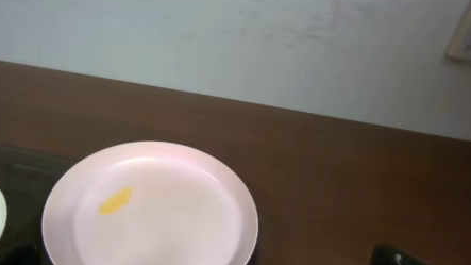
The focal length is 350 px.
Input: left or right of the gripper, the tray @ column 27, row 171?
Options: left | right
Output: left
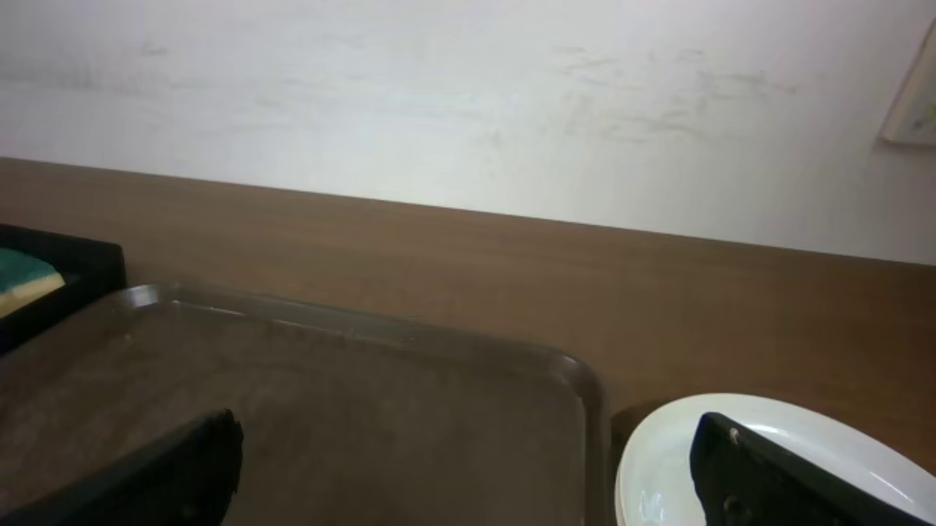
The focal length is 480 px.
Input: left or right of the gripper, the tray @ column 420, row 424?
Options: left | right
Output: left
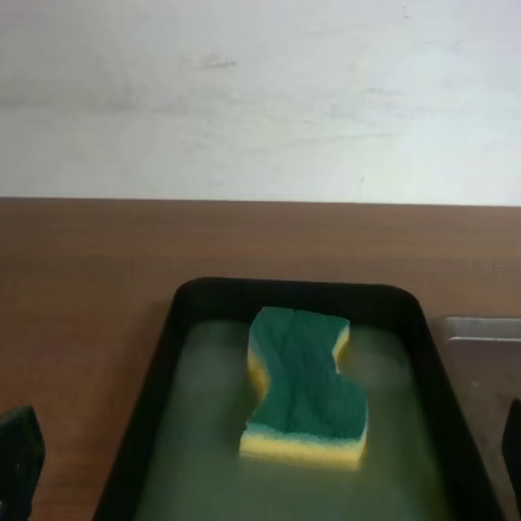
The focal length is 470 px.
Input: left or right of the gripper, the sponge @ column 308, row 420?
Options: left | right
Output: right
